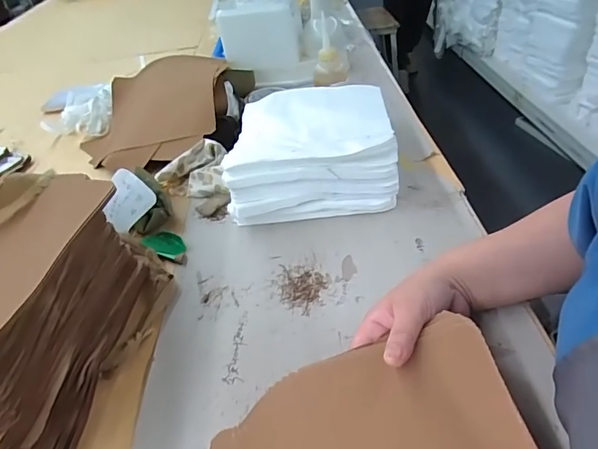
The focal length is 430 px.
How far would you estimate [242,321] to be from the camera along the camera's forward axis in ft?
1.508

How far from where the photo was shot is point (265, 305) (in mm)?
472

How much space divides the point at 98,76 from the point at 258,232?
90.3 centimetres

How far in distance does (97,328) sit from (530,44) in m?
2.159

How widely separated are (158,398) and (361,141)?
34.5cm

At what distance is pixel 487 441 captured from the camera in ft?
0.942

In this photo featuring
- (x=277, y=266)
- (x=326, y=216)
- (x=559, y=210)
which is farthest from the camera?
(x=326, y=216)

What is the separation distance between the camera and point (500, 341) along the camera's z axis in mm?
393

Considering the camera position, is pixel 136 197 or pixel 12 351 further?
pixel 136 197

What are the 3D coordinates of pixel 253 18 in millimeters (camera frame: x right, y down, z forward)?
(-87, -397, 830)

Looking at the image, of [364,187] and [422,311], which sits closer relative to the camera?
[422,311]

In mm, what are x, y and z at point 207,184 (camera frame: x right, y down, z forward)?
(-133, -59, 636)

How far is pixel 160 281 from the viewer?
1.643 ft

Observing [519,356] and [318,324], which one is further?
[318,324]

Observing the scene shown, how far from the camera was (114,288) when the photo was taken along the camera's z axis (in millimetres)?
460

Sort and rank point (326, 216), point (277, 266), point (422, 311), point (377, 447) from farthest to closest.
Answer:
point (326, 216)
point (277, 266)
point (422, 311)
point (377, 447)

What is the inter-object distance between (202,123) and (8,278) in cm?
40.5

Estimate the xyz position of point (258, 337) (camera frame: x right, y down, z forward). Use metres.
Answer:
(-0.041, 0.113, 0.442)

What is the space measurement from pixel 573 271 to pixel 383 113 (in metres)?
0.313

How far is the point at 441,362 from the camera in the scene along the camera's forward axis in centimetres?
31.9

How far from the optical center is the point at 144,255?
53.0 centimetres

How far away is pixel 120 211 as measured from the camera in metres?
0.562

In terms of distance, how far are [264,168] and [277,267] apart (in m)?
0.118
